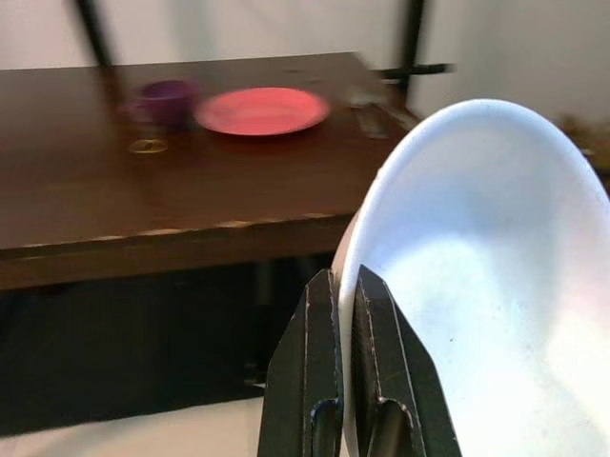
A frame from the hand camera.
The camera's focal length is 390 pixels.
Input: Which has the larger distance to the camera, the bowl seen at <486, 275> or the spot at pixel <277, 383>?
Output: That's the bowl seen at <486, 275>.
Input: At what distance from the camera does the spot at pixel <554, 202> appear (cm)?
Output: Maybe 14.5cm.
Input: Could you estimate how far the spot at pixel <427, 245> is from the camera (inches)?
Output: Roughly 5.6in.
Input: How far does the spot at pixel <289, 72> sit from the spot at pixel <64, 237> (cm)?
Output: Roughly 60.9cm.
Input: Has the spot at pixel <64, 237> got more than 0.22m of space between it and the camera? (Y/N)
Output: Y
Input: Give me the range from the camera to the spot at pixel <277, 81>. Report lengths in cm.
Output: Depth: 80.6cm.
